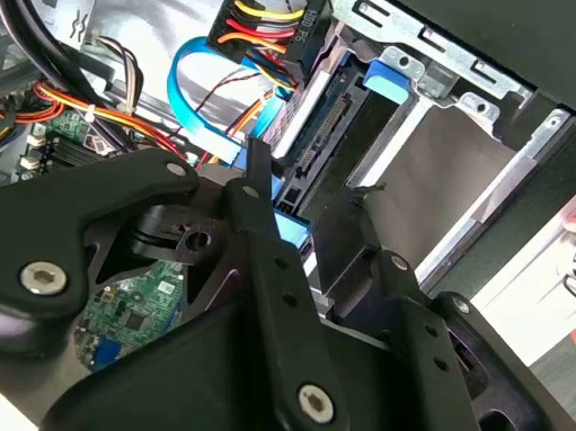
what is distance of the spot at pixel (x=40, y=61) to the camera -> 20.4cm
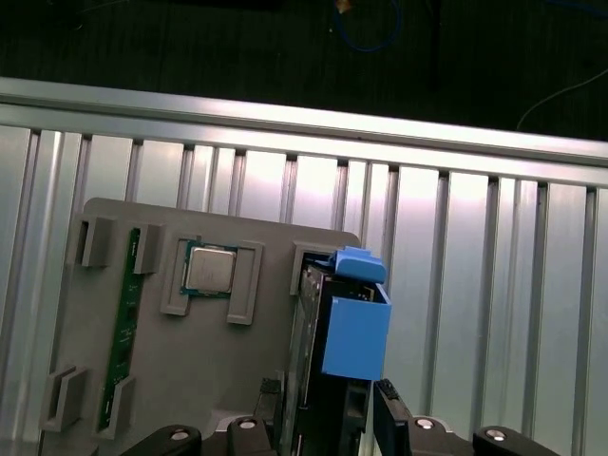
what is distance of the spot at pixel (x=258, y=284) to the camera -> 27.5cm
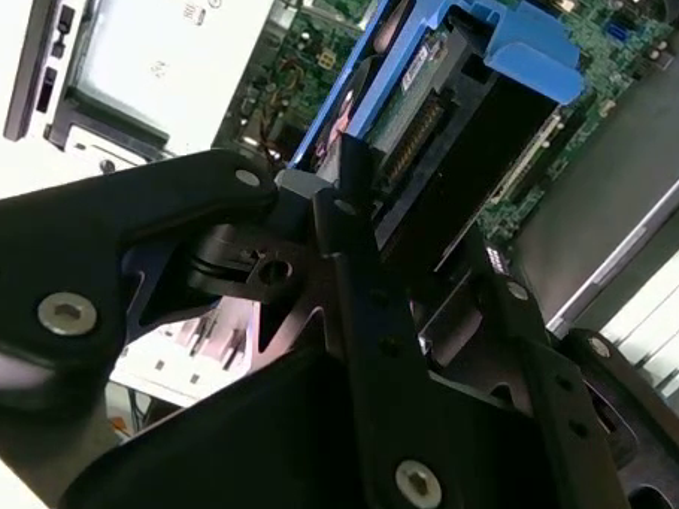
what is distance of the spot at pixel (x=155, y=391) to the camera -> 66.2cm
